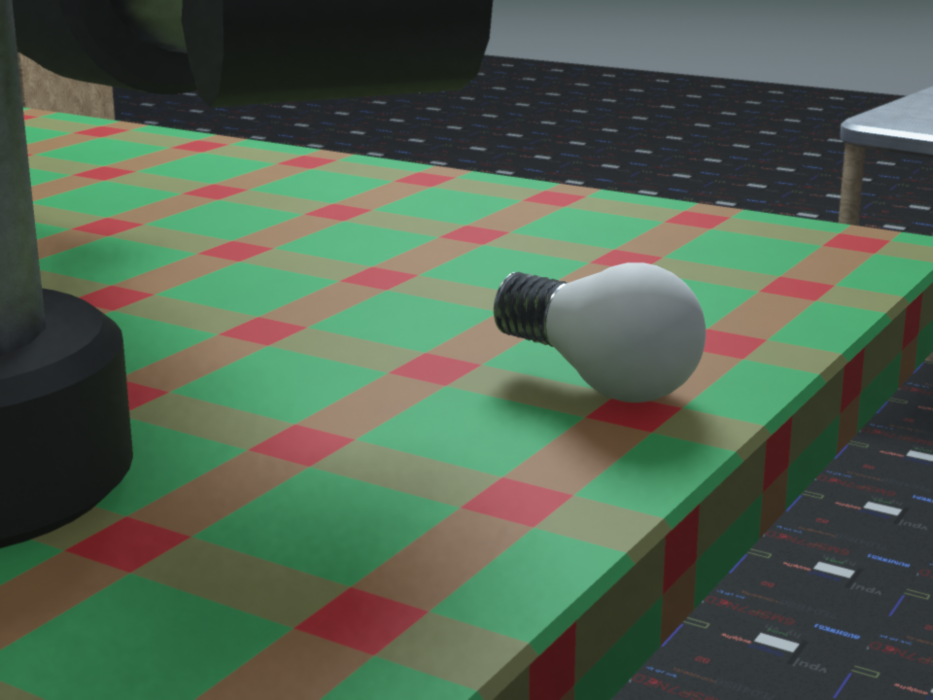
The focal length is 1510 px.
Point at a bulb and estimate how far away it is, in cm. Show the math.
Location: (611, 327)
Edge pixels: (596, 273), (605, 395)
Apparent size = sqrt((605 - 596)^2 + (395 - 273)^2) = 122 px
Real size ≈ 2.9 cm
Depth = focal length * real size / apparent size = 1510 * 2.9 / 122 = 35.9 cm
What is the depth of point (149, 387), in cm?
37.9
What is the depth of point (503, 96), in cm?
471.4
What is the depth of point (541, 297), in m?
0.375
